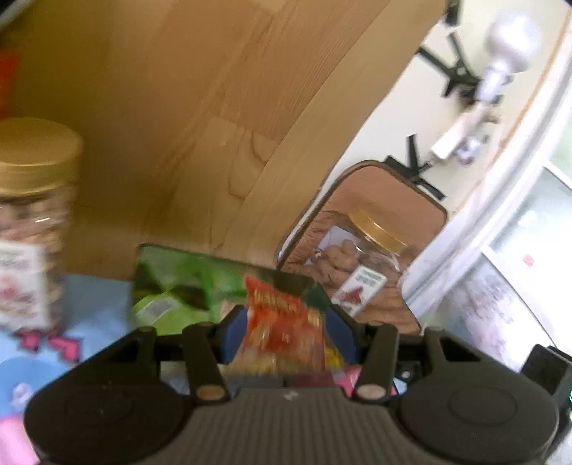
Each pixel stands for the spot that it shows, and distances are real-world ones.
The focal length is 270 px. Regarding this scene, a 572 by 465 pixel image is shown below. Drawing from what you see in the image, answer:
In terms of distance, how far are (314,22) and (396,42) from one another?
11.6 cm

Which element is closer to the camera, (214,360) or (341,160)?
(214,360)

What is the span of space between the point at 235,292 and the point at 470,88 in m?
0.46

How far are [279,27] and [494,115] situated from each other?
1.184ft

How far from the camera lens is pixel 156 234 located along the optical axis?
0.31 meters

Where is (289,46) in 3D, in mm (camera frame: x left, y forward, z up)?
(-2, 227, 188)

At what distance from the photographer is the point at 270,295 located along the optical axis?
0.25 metres

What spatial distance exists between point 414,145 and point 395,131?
5.4 cm

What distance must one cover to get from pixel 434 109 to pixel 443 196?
221 millimetres

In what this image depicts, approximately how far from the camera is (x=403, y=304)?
0.60 metres

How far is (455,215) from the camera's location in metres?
0.58

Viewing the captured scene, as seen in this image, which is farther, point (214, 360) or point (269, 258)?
point (269, 258)

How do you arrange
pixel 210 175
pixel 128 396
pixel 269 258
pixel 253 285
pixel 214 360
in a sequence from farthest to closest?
pixel 269 258, pixel 210 175, pixel 253 285, pixel 214 360, pixel 128 396

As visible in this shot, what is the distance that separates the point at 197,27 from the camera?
0.18 meters

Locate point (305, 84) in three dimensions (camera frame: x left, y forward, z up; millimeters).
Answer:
(-20, 263, 161)

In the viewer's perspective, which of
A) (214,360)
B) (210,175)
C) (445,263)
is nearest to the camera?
(214,360)

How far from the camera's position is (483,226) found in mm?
521

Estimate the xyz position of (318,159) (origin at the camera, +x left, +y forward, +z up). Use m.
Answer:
(-0.041, 0.340, 0.095)

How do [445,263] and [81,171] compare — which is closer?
[81,171]

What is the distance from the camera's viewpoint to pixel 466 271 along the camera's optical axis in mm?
545

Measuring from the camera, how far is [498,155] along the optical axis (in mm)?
496

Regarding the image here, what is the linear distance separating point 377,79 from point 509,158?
1.551ft

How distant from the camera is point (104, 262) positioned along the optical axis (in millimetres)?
262
